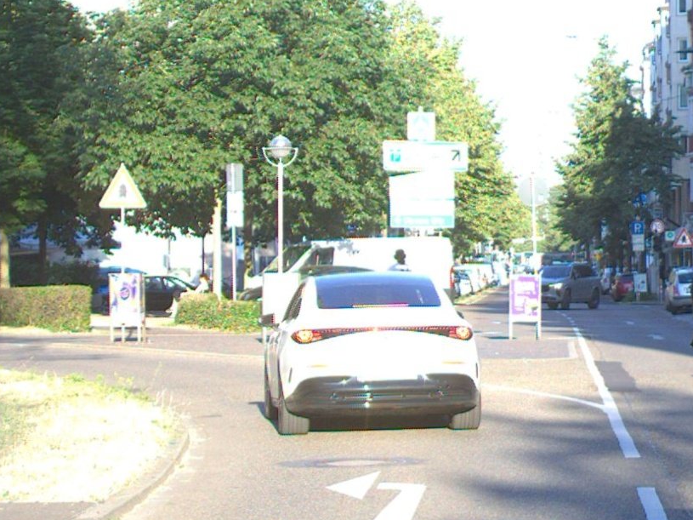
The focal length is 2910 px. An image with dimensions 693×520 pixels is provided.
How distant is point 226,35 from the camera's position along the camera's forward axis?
6695 centimetres

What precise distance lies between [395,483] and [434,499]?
1.42 m

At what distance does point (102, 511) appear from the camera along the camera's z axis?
17.7m

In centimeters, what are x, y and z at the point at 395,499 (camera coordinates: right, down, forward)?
(32, 155, 1903)

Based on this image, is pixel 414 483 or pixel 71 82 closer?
pixel 414 483

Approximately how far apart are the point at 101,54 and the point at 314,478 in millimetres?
50187

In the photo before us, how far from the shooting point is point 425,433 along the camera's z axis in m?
25.7

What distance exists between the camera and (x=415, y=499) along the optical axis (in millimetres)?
18909

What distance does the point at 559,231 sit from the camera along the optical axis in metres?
56.3

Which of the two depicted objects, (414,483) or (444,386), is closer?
(414,483)

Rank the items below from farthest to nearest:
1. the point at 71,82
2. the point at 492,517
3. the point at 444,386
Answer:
the point at 71,82 → the point at 444,386 → the point at 492,517

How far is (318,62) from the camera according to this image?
68.7 meters

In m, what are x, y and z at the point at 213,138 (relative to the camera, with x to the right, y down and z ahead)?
(-3.08, -2.79, 67.79)

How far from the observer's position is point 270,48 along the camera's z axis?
2635 inches

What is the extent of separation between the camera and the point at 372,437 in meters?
25.6

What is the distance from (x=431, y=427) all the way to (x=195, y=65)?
4269 cm

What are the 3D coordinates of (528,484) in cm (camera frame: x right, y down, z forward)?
(125, 153, 1991)

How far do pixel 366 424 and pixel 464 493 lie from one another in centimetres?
798

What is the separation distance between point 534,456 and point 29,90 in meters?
54.7

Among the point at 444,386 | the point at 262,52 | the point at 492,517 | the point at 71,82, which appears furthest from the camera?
the point at 71,82

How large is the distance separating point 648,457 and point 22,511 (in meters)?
6.31

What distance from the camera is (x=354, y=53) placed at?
2763 inches
